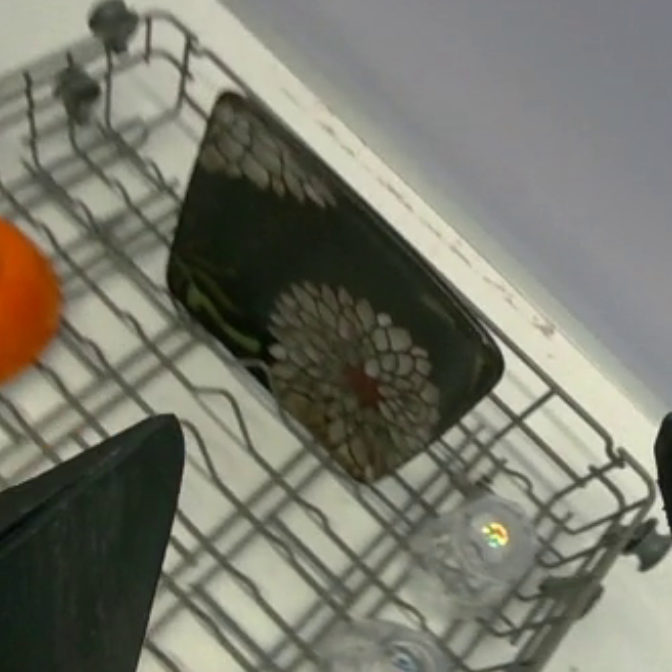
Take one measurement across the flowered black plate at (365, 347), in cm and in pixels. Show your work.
Real size ≈ 19.2 cm
Edge pixels: (193, 173), (446, 427)
Size in pixels = √((446 − 193)² + (427 − 173)²) = 359 px
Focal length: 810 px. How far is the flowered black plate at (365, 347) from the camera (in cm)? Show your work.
Depth = focal length × real size / size in pixels = 810 × 19.2 / 359 = 43.3 cm
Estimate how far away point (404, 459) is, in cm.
45.7
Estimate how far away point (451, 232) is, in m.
0.62
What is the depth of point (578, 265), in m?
0.62
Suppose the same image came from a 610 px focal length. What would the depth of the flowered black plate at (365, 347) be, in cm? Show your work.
Depth = focal length × real size / size in pixels = 610 × 19.2 / 359 = 32.6 cm
